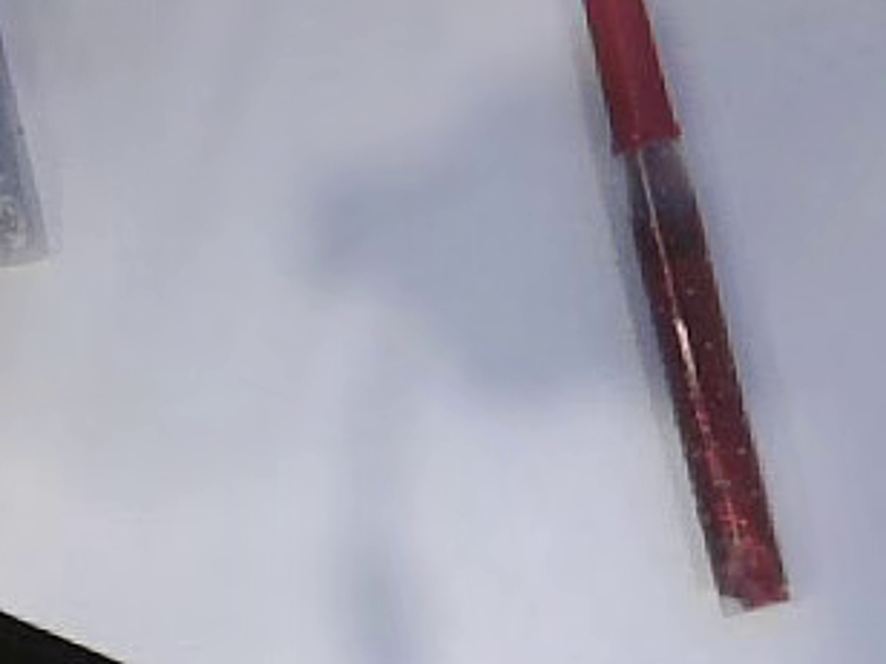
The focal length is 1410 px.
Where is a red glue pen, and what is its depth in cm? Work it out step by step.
Position in the image: (688, 309)
Edges: (646, 302), (716, 286)
Size in the image = sqrt((716 - 646)^2 + (302 - 286)^2) = 72 px
Physical size ≈ 1.4 cm
Distance = focal length * physical size / size in the image = 1410 * 1.4 / 72 = 27.4 cm
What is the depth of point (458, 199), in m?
0.300
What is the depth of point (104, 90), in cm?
30.8
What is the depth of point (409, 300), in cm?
30.4
